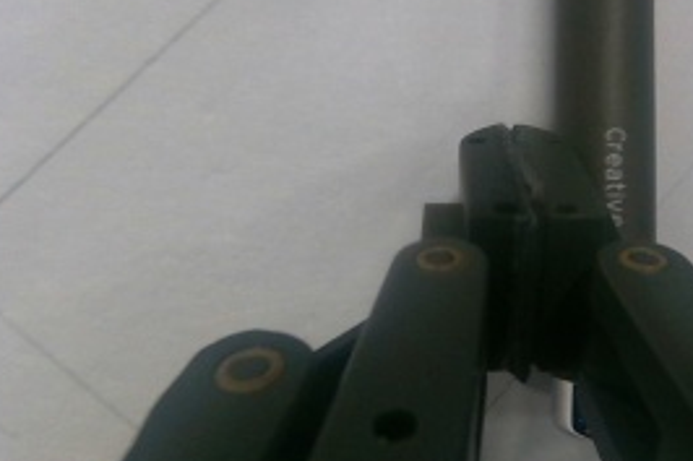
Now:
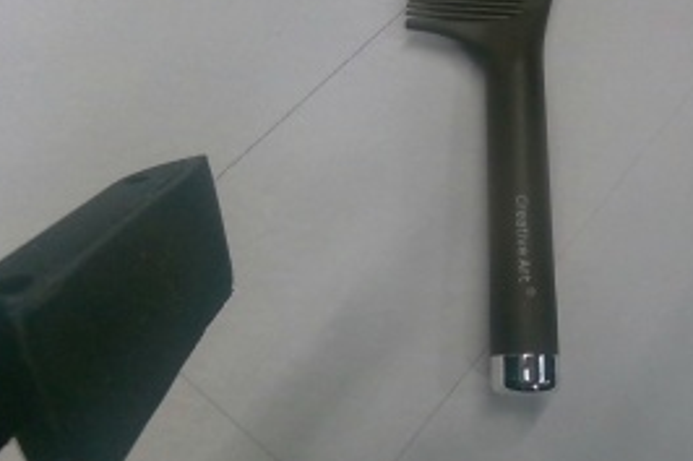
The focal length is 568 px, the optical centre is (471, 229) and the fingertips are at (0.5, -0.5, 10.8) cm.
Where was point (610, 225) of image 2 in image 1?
out of view
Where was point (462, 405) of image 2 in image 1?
[506, 430]
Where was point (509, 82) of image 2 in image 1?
out of view
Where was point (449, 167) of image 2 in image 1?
[494, 73]
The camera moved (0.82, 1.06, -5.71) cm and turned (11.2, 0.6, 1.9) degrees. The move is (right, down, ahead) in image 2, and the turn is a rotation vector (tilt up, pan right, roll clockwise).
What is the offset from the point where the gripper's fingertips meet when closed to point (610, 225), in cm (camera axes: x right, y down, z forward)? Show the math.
Same point in image 1: out of view, so can't triangulate
Estimated depth ≈ 18.4 cm
Right of the camera = (x - centre x) × depth / focal length = (610 - 471) × 18.4 / 568 = 4.5 cm
Down from the camera = (y - centre y) × depth / focal length = (225 - 229) × 18.4 / 568 = -0.1 cm
Offset = (right, down, depth) - fingertips = (4.5, -0.1, 18.4) - (0.5, -0.5, 10.8) = (4.0, 0.4, 7.6) cm
Would the fingertips close on that exact spot? no
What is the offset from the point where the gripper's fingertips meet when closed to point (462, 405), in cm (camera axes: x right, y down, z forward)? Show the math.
Same point in image 1: (506, 430)
Lens distortion: small
With the camera's turn undone = (506, 430) rotated by (-11.2, -0.6, -1.9) degrees = (512, 565)
Shift in y = 565 - 405 = 160 px
Pixels from centre = 565 - 229 = 336 px
Depth = (focal length × move down - pixels from centre × move ahead) / shift = (568 × 1.06 - 336 × (-5.71)) / 160 = (602.08 - (-1918.56)) / 160 = 2520.64 / 160 = 15.8 cm
Right of the camera = (x - centre x) × depth / focal length = (462 - 471) × 15.8 / 568 = -0.3 cm
Down from the camera = (y - centre y) × depth / focal length = (405 - 229) × 15.8 / 568 = 4.9 cm
Offset = (right, down, depth) - fingertips = (-0.3, 4.9, 15.8) - (0.5, -0.5, 10.8) = (-0.8, 5.4, 5.0) cm
Would the fingertips close on that exact spot? no
